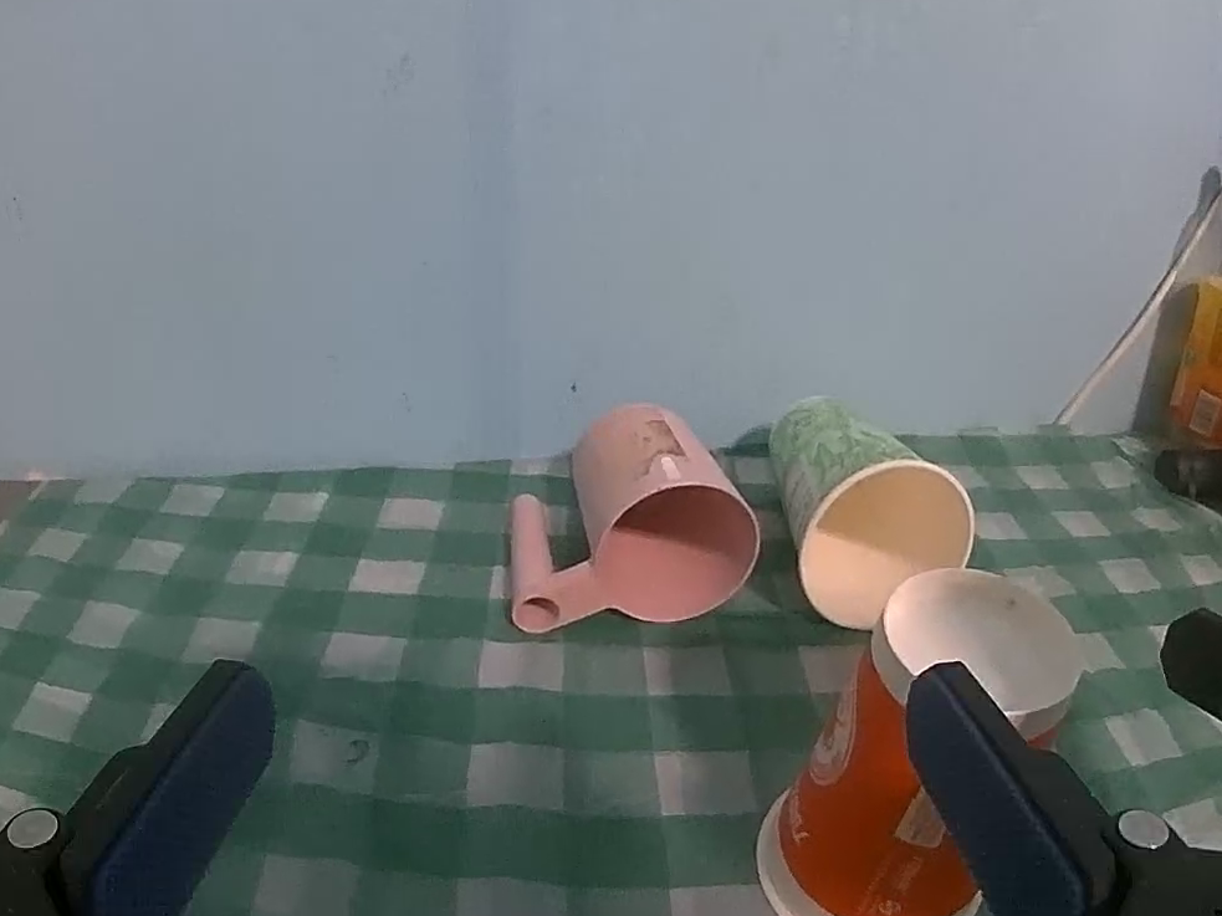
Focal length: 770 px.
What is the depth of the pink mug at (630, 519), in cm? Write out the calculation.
Physical size ~ 10.5 cm
Endpoints: (621, 407), (639, 619)
Size in pixels = sqrt((639 - 621)**2 + (619 - 407)**2) = 213 px
Distance = focal length * physical size / size in pixels = 770 * 10.5 / 213 = 38.0 cm
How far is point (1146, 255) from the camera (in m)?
0.458
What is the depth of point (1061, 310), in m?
0.473
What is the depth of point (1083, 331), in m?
0.483
